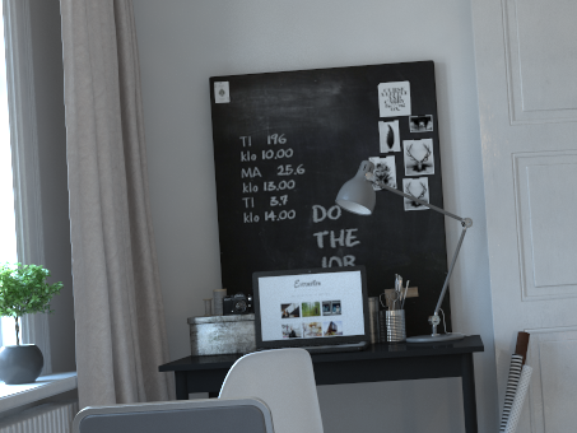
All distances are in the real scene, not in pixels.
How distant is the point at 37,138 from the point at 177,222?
83cm

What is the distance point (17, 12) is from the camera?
4.17m

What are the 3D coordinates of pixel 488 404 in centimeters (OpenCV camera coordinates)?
(84, 79, 465)

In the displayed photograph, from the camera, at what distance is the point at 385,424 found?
471 centimetres

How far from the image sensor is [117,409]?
2.42 meters

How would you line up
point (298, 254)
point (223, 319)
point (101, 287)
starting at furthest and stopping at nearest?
1. point (298, 254)
2. point (223, 319)
3. point (101, 287)

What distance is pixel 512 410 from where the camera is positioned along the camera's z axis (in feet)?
13.9

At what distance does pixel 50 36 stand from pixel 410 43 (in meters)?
1.46

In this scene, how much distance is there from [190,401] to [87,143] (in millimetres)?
1914

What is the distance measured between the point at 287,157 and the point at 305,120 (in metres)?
0.17

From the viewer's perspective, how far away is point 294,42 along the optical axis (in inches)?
191

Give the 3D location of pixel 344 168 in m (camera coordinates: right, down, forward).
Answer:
(0.24, -0.20, 4.73)

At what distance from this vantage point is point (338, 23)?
4821 mm

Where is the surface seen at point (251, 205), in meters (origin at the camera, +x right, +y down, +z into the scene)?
(-0.15, -0.04, 4.78)

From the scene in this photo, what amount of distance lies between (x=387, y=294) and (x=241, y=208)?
741 mm

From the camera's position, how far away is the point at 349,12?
481 centimetres

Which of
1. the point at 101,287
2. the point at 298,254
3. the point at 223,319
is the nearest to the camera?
the point at 101,287

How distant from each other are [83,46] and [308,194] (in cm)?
114

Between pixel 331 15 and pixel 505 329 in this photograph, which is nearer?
pixel 505 329

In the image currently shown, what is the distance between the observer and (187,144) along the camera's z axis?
489 cm

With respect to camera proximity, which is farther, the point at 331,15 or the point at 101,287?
the point at 331,15

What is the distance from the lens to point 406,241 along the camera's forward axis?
15.3 ft
